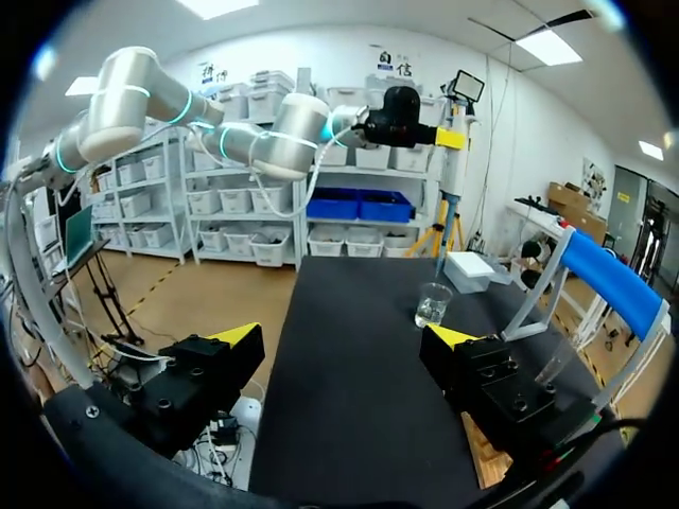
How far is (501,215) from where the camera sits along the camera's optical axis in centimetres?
233.5

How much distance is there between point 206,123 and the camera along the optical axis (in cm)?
45.3

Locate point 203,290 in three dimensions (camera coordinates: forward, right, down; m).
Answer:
(1.661, -1.237, 0.373)

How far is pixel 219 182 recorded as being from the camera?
214.5cm

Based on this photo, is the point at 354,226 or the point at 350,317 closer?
the point at 350,317

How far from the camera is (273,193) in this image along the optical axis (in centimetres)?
175.4

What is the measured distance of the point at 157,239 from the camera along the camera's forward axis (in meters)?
1.98

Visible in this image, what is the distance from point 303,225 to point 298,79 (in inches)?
48.57

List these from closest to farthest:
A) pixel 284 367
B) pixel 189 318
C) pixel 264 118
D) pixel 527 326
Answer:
1. pixel 284 367
2. pixel 527 326
3. pixel 189 318
4. pixel 264 118

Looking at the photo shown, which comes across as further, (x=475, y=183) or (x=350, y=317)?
(x=475, y=183)

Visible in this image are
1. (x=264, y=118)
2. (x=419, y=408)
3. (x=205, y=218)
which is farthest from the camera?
(x=205, y=218)

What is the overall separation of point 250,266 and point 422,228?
178.2 centimetres

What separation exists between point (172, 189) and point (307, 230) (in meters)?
1.84

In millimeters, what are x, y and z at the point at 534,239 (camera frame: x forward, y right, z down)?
(2340, 2712, -120)

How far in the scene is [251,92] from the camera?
138.8 centimetres

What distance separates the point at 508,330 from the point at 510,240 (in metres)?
2.77

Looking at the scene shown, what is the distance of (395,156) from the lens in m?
1.63

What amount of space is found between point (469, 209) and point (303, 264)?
2.33 m

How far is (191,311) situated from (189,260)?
36.93 inches

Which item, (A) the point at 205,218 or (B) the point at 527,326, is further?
(A) the point at 205,218

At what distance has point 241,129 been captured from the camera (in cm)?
41.1

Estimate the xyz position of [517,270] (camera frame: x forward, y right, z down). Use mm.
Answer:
(1820, 1809, 245)

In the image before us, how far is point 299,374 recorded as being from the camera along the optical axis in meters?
0.32
